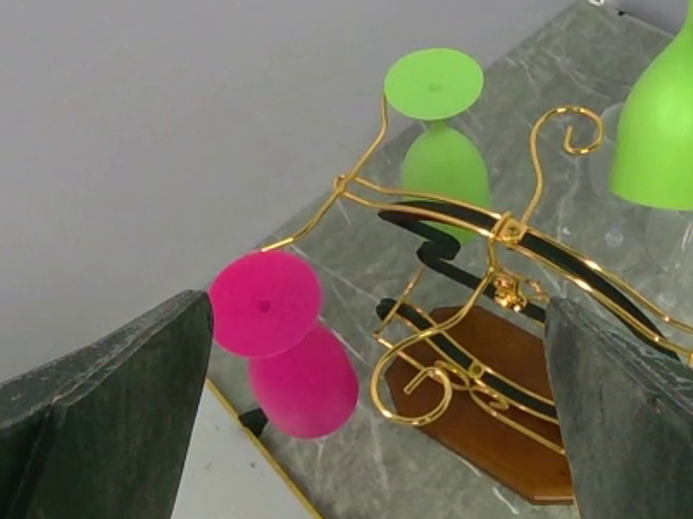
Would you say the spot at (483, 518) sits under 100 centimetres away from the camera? Yes
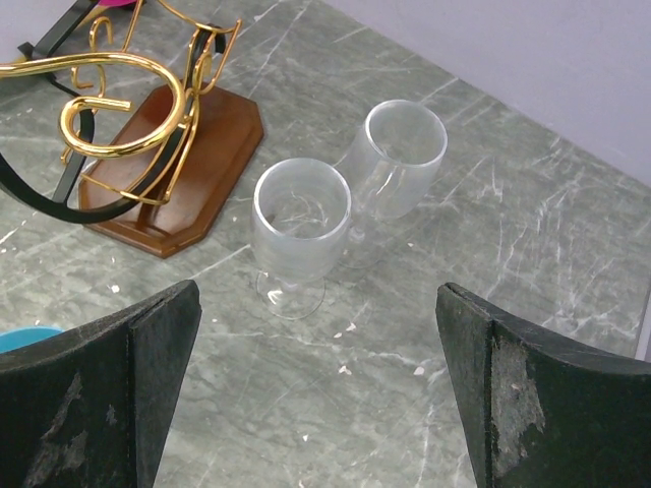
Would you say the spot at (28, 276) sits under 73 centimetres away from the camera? Yes
